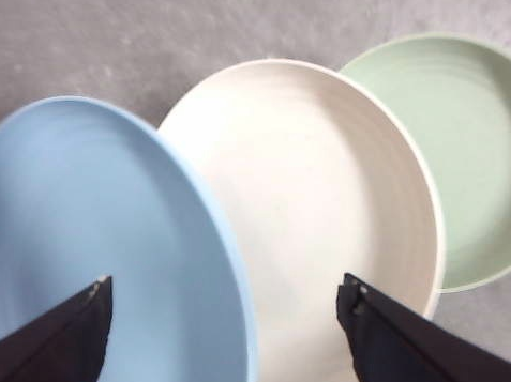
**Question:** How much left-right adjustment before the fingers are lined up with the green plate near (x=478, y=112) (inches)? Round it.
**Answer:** Right 8 in

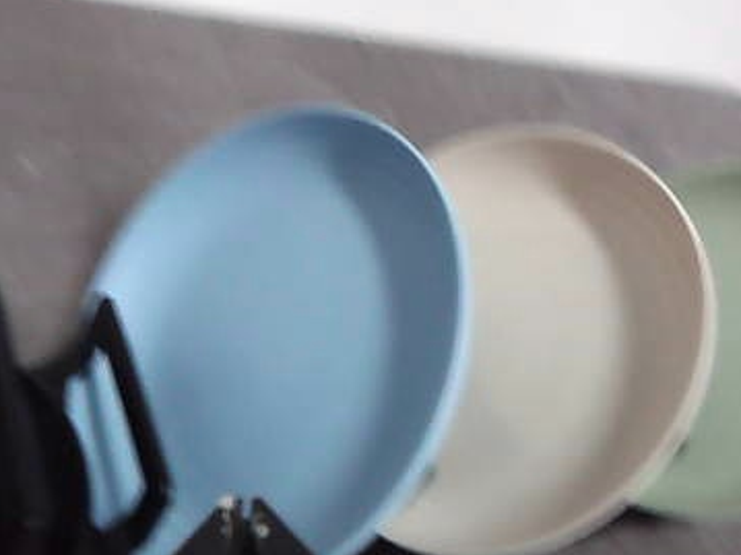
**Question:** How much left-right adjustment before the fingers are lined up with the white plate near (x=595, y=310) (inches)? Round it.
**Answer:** Right 6 in

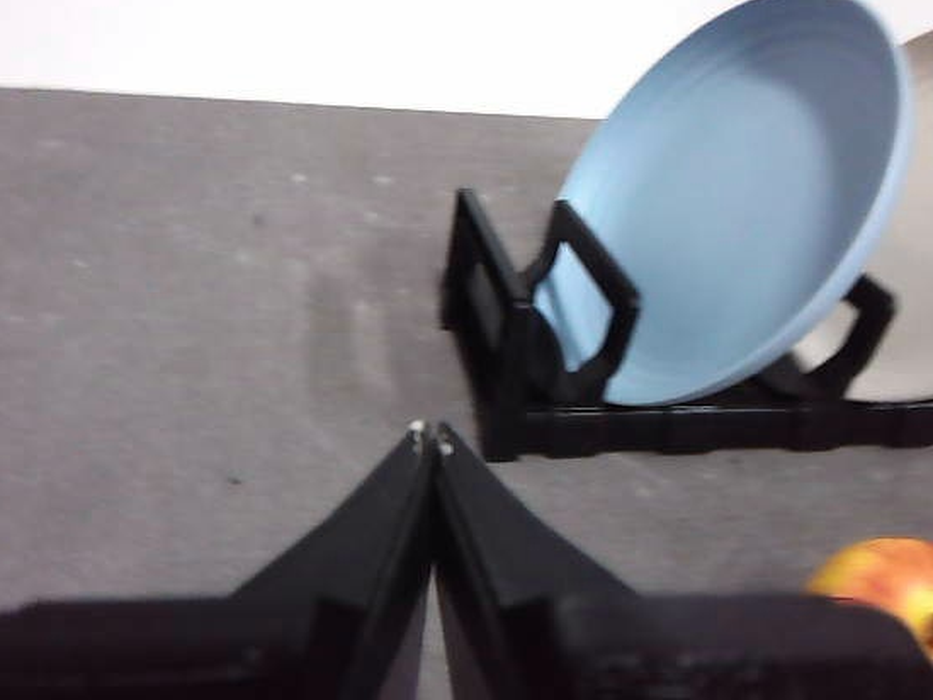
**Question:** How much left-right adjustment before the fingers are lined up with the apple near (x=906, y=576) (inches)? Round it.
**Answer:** Right 5 in

